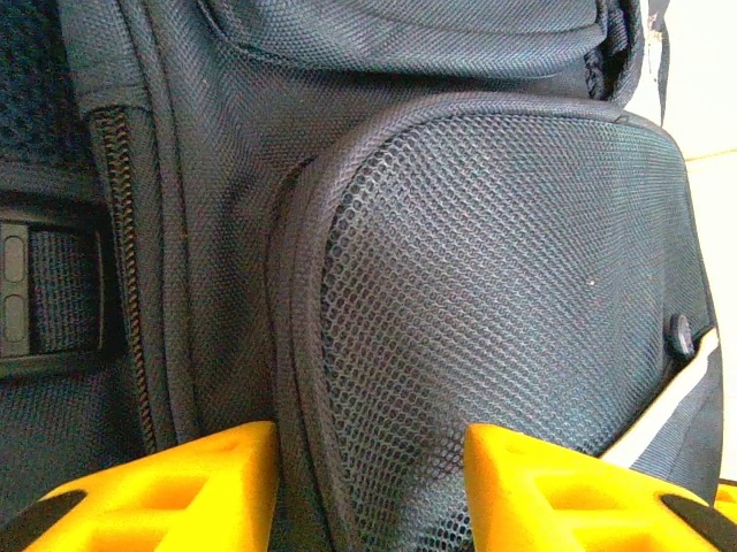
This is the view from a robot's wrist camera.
[request] From fingertips to the zip at (111, 121), what's the distance?
[reply] 85 millimeters
